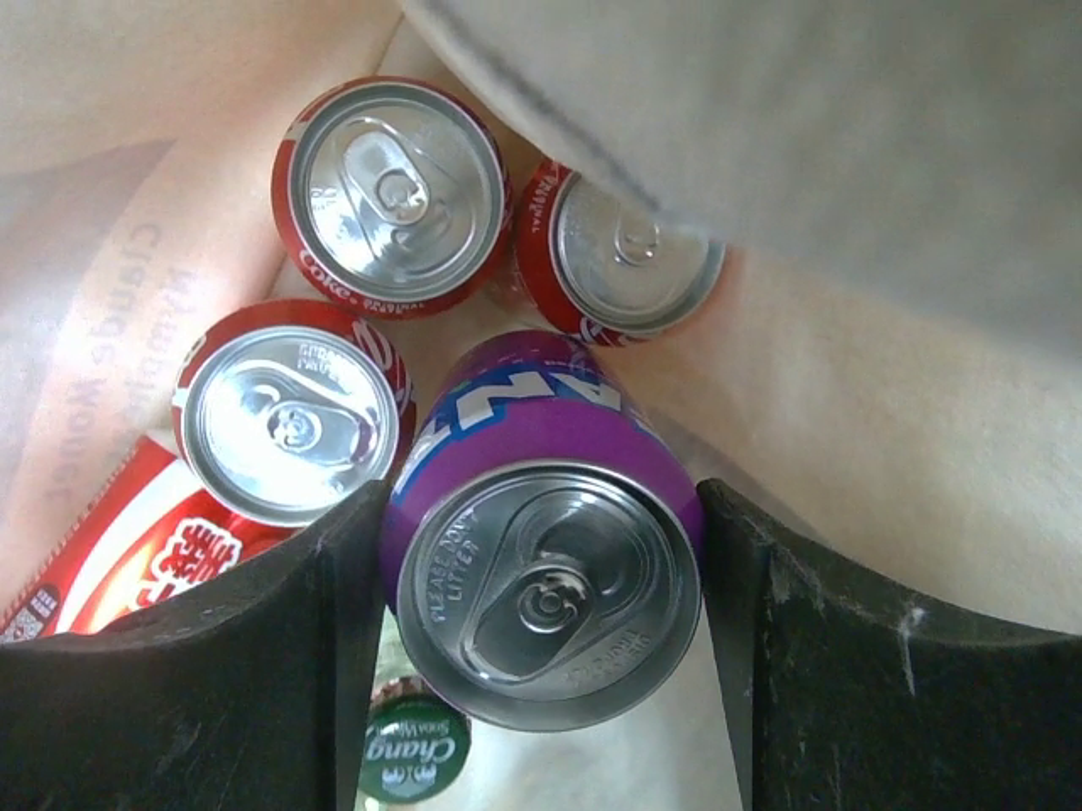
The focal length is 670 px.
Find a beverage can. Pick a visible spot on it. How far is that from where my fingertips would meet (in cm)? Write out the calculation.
Where the fingertips would meet: pixel (547, 485), depth: about 15.0 cm
Beverage can: pixel (389, 185), depth: about 16.8 cm
Forward = object depth - fingertip depth = 16.8 - 15.0 = 1.8 cm
Right of the fingertips: about -4.0 cm
Down from the fingertips: about -7.4 cm
Distance = sqrt(forward^2 + right^2 + down^2) = sqrt(1.8^2 + (-4.0)^2 + (-7.4)^2) = 8.6 cm
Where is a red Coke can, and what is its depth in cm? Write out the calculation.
Position in the image: (611, 277)
Opposite edges: (516, 226), (692, 312)
Size in the image = sqrt((692 - 516)^2 + (312 - 226)^2) = 196 px
Real size: about 5.8 cm
Depth = focal length * real size / size in the image = 670 * 5.8 / 196 = 19.8 cm
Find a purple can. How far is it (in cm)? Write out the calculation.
Position in the image: (543, 541)
Opposite edges: (403, 640), (664, 445)
Size in the image = sqrt((664 - 403)^2 + (640 - 445)^2) = 326 px
Real size: about 5.9 cm
Depth = focal length * real size / size in the image = 670 * 5.9 / 326 = 12.1 cm
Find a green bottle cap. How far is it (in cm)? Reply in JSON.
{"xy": [415, 735], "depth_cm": 14.2}
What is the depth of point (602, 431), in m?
0.120
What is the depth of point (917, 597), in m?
0.079
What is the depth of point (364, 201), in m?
0.168
